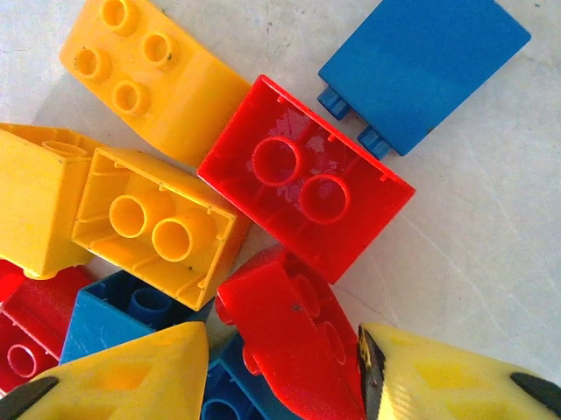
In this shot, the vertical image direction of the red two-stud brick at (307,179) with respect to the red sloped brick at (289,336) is up.
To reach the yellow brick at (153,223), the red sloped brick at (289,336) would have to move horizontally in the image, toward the left.
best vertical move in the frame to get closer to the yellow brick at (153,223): up
